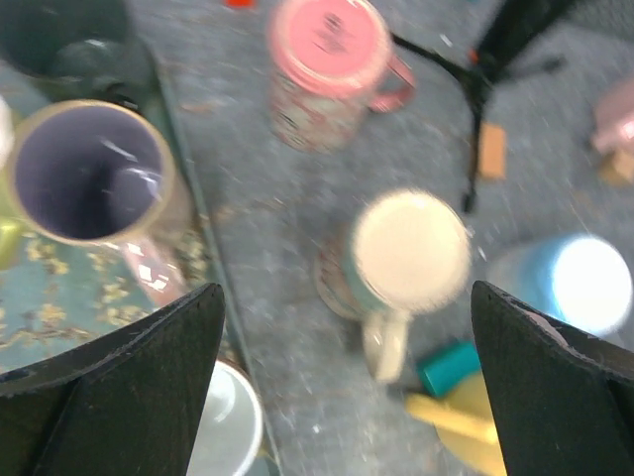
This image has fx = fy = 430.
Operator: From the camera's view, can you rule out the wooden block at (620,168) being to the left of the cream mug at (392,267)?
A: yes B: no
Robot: A: yes
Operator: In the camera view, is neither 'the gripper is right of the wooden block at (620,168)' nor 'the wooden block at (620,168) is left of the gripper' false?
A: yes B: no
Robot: B: no
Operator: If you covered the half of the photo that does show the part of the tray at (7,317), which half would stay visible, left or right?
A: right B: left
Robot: A: right
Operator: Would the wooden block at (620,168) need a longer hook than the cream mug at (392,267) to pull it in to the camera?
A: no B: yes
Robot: B: yes
